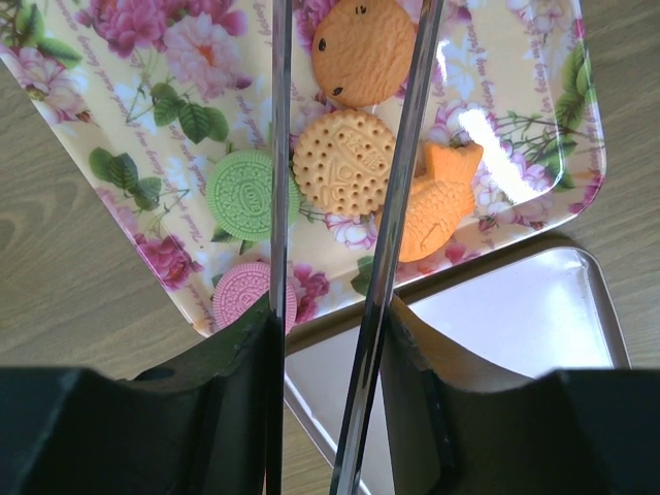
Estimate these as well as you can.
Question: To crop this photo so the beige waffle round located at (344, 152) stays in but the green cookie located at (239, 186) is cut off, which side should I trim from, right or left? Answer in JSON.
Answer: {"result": "left"}

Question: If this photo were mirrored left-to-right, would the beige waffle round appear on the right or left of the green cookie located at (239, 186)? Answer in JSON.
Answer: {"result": "left"}

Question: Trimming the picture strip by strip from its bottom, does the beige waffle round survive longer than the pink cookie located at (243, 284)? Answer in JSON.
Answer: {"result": "yes"}

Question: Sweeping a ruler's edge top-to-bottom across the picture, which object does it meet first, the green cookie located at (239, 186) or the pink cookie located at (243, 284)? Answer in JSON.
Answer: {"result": "the green cookie"}

